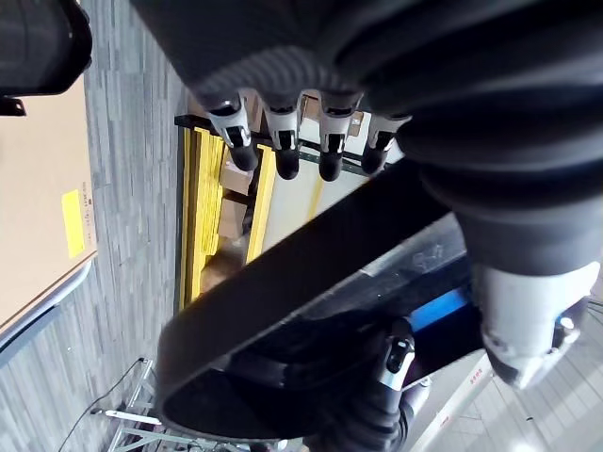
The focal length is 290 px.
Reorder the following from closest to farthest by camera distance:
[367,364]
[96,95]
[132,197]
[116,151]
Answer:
[367,364] < [96,95] < [116,151] < [132,197]

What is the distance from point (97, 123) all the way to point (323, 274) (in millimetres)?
1322

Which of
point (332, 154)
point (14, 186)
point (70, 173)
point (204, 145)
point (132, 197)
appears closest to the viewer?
point (332, 154)

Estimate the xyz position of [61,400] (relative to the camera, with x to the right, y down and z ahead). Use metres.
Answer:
(-1.129, 0.724, 1.338)

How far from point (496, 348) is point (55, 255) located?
1.705 ft

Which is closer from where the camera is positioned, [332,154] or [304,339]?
[332,154]

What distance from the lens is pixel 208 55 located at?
8.0 centimetres

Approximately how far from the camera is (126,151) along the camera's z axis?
129.0cm

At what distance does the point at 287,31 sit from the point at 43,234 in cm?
46.6

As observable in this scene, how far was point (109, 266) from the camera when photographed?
1.417 m

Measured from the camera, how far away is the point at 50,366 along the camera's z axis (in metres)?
1.213

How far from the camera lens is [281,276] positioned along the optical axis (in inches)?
4.91

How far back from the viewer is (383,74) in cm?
6.1

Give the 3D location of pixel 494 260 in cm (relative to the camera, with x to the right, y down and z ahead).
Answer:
(5.0, 0.5, 7.9)

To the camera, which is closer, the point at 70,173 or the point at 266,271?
the point at 266,271

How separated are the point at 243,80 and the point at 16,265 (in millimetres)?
428

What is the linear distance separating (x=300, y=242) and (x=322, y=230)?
1.1cm

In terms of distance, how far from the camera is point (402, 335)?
0.248m

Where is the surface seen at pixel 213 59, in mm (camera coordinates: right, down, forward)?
(-26, -50, 81)

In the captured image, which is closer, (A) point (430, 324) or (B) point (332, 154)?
(B) point (332, 154)

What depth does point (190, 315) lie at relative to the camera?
14.6cm

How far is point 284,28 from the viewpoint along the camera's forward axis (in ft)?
0.221

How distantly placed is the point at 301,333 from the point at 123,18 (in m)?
1.350
